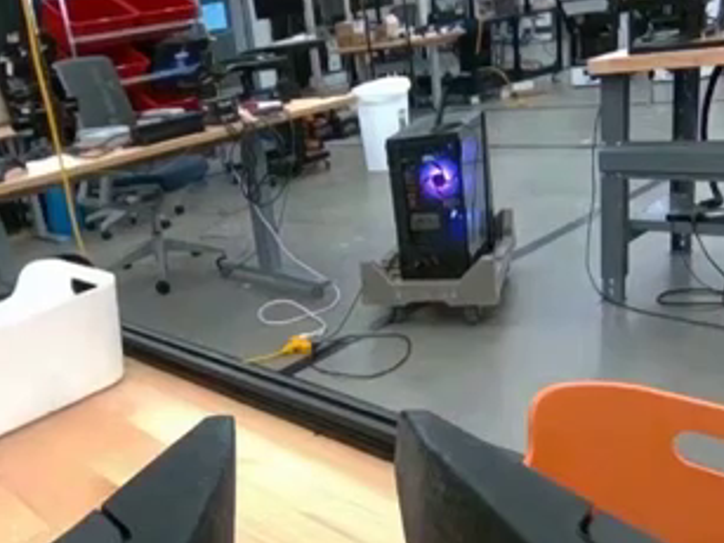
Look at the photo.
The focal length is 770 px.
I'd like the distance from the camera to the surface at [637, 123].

292.6cm

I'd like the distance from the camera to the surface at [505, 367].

245.0cm

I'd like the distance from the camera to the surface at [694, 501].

31.5cm

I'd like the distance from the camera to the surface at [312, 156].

503.6cm

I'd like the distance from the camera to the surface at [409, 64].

477.9cm

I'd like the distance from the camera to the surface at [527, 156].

496.8cm

